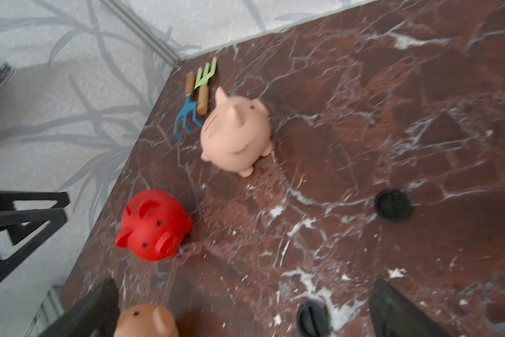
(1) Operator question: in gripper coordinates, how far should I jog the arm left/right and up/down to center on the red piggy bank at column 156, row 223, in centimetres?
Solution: left by 13.5, down by 18.9
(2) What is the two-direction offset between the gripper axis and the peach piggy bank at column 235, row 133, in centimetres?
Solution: left by 1.1, down by 6.2
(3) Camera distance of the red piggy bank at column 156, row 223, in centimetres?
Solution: 39.3
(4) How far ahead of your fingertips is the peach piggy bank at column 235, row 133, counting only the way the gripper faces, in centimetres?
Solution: 27.4
